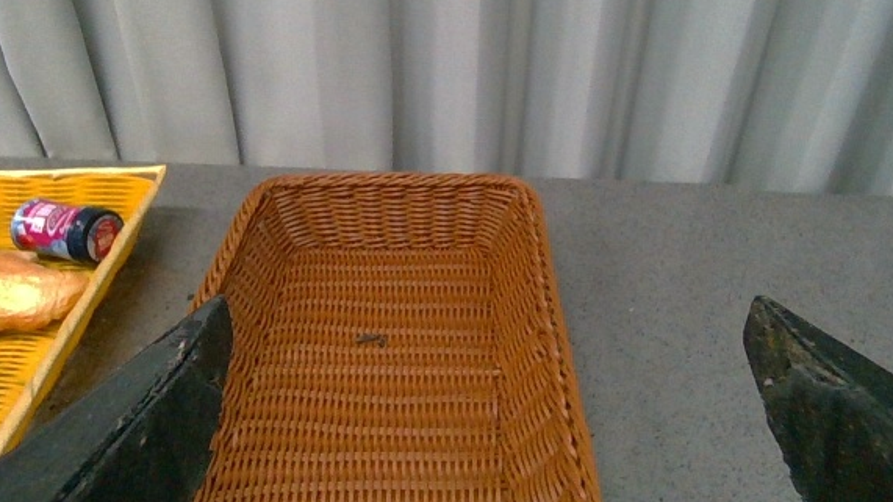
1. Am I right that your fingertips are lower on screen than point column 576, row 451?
No.
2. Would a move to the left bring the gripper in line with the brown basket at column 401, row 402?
Yes.
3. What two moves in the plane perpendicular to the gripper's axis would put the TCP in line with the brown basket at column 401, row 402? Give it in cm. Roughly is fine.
The gripper should go 2 cm left and 27 cm down.
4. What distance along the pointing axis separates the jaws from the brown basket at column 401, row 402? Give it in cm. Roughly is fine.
20 cm ahead.
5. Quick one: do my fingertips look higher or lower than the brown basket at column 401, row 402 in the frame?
The fingertips are higher in the frame.
